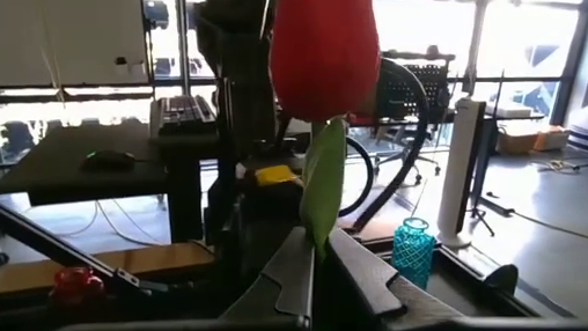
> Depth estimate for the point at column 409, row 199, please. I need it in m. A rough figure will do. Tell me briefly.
Roughly 3.0 meters.
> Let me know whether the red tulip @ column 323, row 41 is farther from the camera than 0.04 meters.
yes
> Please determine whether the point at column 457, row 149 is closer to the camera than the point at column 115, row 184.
no
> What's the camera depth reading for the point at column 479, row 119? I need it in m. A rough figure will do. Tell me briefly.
Depth: 2.2 meters.
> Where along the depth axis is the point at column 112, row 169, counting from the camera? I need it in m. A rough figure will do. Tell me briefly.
I'd estimate 0.9 meters.
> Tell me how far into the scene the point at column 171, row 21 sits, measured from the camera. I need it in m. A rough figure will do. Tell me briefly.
Somewhere near 2.8 meters.
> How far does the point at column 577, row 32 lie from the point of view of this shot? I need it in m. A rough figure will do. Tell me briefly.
About 4.4 meters from the camera.
